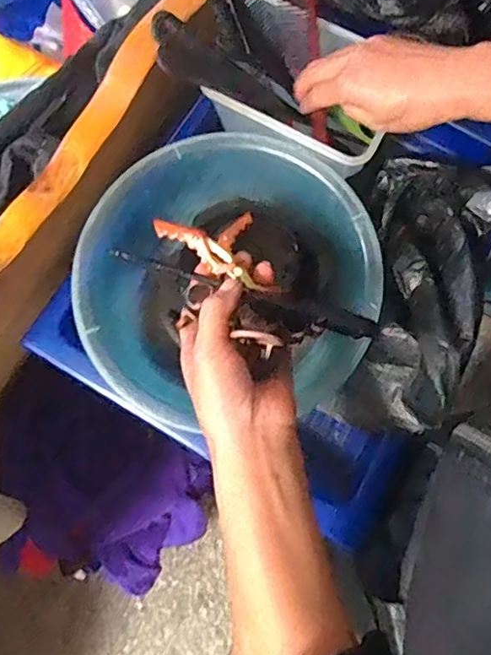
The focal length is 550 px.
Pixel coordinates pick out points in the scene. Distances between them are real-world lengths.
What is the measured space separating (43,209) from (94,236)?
4.5cm

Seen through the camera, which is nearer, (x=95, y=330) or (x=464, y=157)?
(x=95, y=330)

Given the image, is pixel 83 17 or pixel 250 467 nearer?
pixel 250 467

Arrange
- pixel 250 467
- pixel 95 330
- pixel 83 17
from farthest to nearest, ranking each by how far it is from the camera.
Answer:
pixel 83 17 > pixel 95 330 > pixel 250 467

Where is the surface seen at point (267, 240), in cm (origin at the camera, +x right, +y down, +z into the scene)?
(1.9, -7.3, 43.3)

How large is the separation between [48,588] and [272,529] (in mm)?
1080

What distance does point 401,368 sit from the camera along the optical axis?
0.433 meters

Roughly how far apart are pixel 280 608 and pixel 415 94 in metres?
0.314

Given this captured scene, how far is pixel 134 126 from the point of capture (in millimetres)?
535

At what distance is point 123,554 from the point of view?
0.968 meters

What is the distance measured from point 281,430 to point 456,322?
17.8 centimetres

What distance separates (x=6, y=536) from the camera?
0.633m

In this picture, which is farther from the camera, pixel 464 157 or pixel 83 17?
pixel 83 17

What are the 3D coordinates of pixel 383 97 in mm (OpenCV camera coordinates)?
(97, -162, 354)

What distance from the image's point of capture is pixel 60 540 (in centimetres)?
91.0

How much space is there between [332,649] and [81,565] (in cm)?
77.3

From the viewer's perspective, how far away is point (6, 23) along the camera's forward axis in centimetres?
73.2

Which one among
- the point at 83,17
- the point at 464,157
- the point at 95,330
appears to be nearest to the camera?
the point at 95,330

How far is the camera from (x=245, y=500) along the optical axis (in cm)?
32.7

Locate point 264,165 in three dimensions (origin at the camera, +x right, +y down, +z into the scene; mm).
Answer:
(18, -146, 468)

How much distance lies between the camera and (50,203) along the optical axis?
16.89 inches

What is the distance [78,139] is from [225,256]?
16.4 cm

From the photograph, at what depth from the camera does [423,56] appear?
0.338 meters
